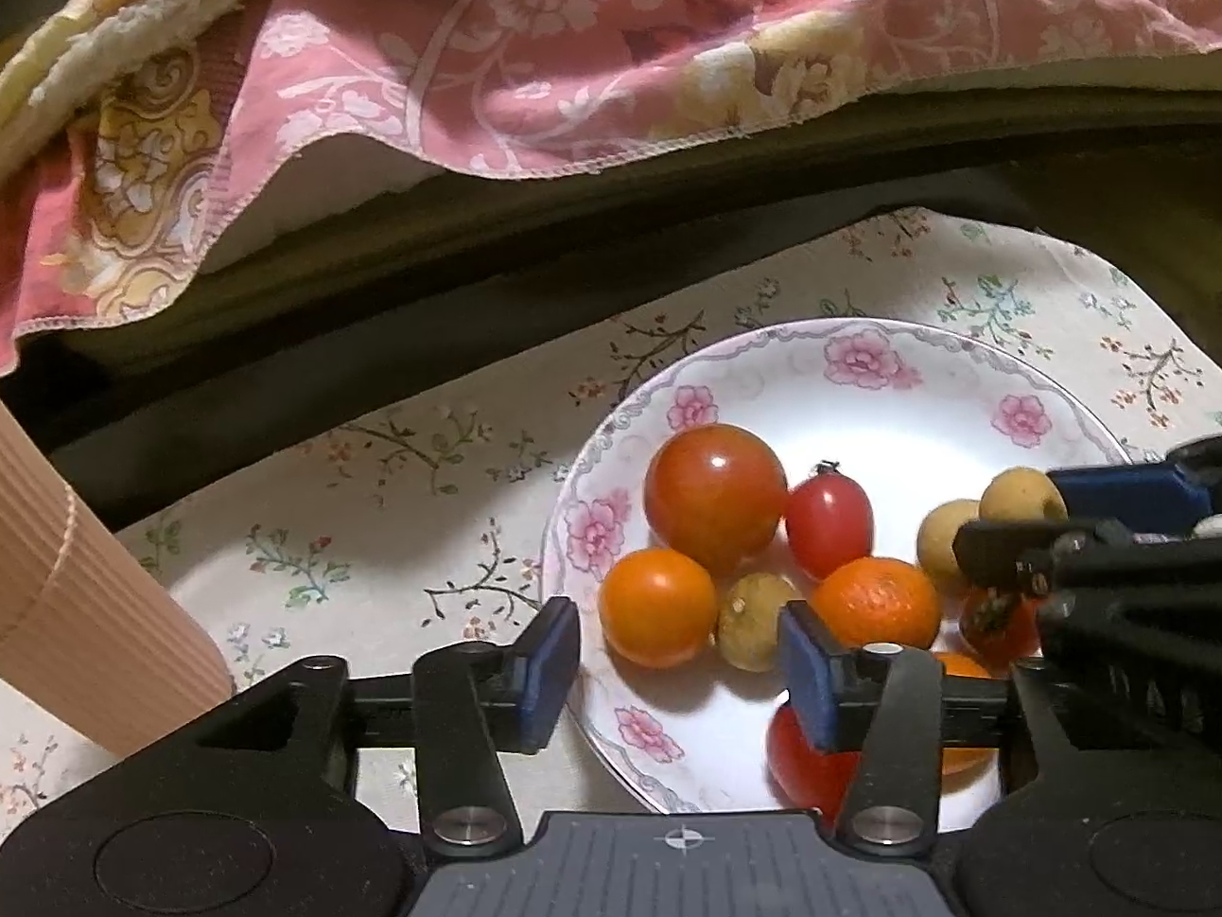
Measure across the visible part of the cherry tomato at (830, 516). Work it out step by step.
Physical span ≈ 2.7 cm
Opposite edges: (787, 538), (868, 498)
Span in the image = √((868 - 787)² + (538 - 498)²) = 90 px
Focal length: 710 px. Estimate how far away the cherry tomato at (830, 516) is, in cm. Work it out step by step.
Distance = focal length × physical span / span in the image = 710 × 2.7 / 90 = 21.3 cm
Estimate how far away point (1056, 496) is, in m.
0.170
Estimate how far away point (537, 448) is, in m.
0.262
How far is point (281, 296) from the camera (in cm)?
23.6
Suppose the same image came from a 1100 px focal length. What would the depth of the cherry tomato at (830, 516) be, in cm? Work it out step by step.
Distance = focal length × physical span / span in the image = 1100 × 2.7 / 90 = 33.0 cm
